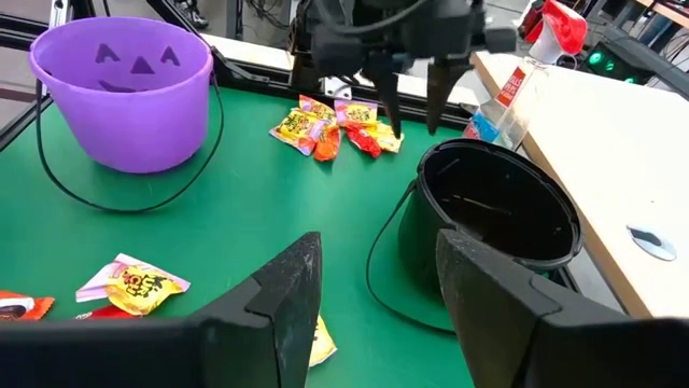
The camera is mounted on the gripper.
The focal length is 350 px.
1. Would lifting the black bucket at (484, 193) straight up in the picture leave it on the left side of the image?
no
2. If the frame stays fixed, which way must the picture move to put the packet at (23, 307) in the centre, right or left?
right
